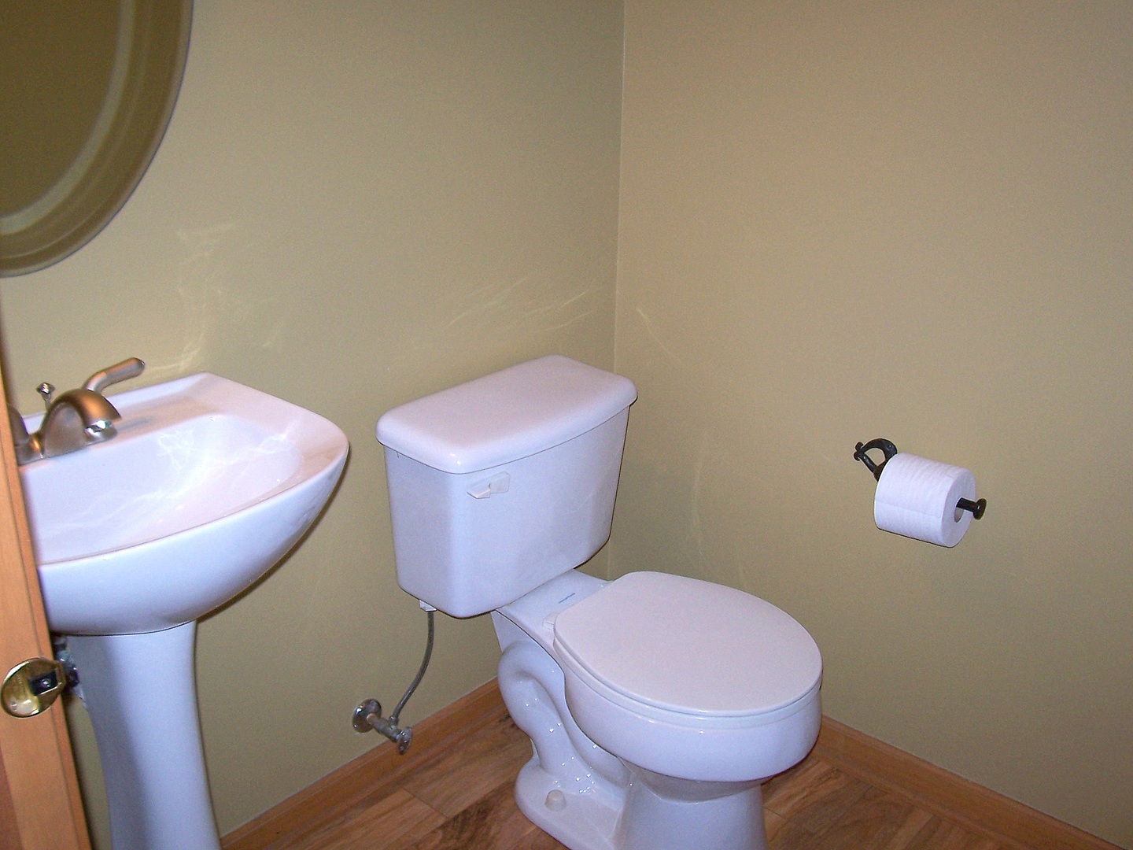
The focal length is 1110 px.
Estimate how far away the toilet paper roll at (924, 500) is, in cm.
172.0
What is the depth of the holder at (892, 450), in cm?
176.3
